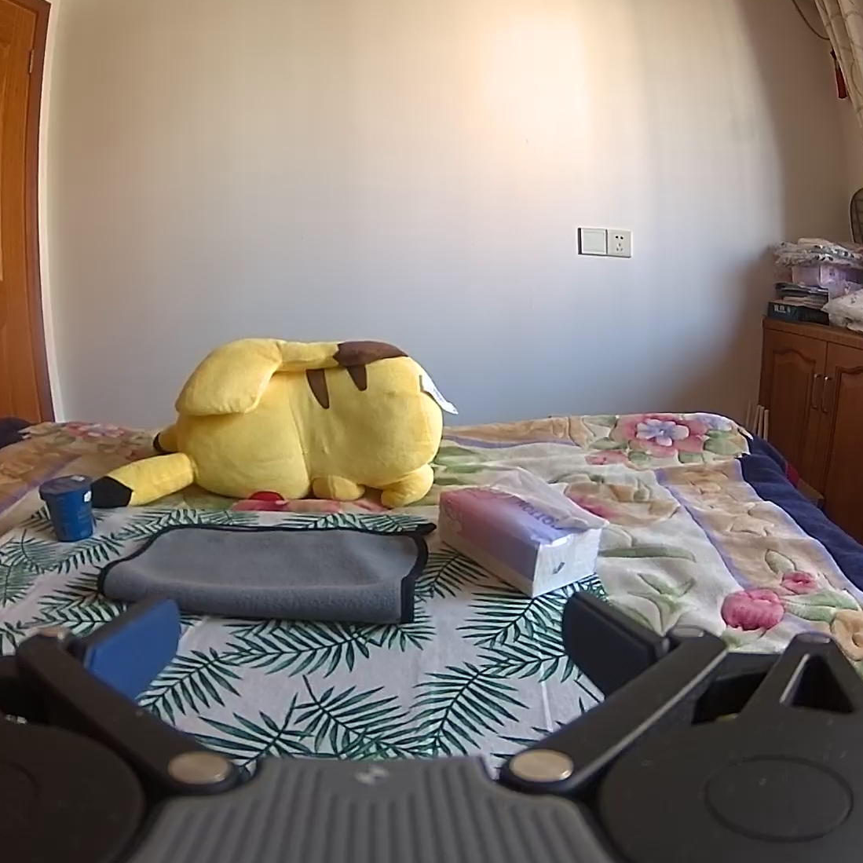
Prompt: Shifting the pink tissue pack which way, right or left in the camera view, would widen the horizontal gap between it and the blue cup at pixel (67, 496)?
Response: right

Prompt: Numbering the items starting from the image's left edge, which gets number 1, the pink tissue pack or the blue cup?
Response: the blue cup

